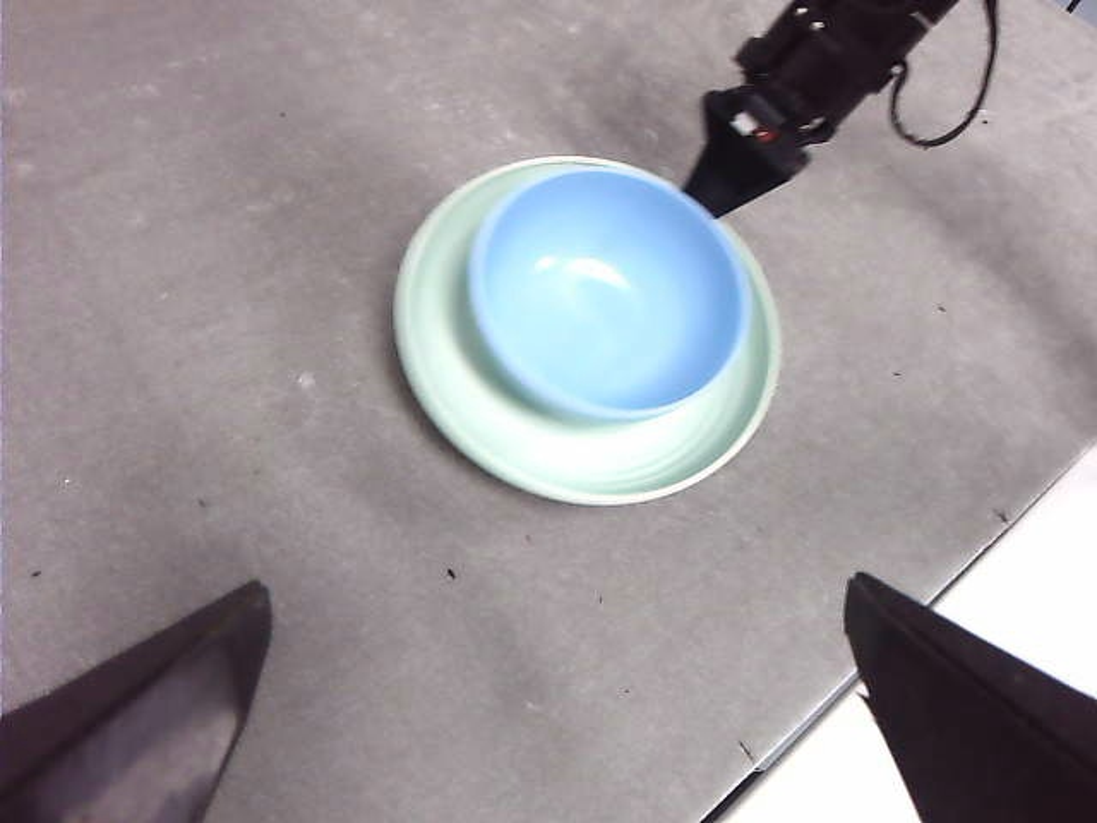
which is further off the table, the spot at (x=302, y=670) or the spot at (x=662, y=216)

the spot at (x=662, y=216)

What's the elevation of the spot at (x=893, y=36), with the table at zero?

171 millimeters

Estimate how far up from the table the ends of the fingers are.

244 millimeters

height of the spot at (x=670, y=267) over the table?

44 millimeters

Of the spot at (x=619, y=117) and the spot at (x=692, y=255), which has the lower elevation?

the spot at (x=619, y=117)

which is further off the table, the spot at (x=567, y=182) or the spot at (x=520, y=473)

the spot at (x=567, y=182)

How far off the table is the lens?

361 millimeters

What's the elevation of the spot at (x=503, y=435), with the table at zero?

23 millimeters

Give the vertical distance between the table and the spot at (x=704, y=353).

41 millimeters

